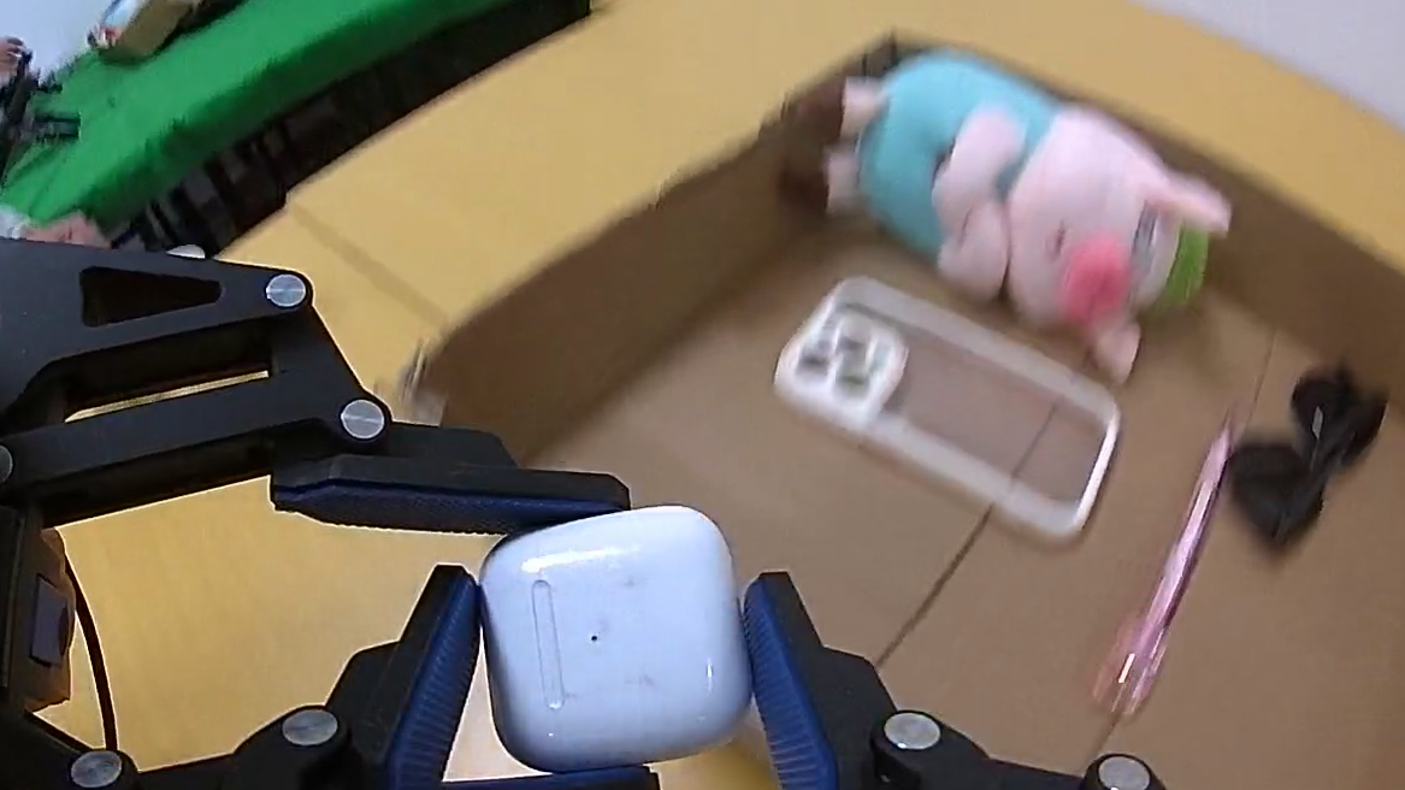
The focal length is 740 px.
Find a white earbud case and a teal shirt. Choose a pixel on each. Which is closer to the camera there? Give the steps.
White earbud case: pixel (614, 640), depth ~ 10.7 cm
Teal shirt: pixel (936, 90), depth ~ 30.0 cm
Depths: 10.7 < 30.0
Closer: white earbud case
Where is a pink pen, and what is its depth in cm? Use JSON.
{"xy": [1129, 672], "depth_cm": 20.9}
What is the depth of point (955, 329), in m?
0.319
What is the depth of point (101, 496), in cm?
9.1
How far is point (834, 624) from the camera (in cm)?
25.1
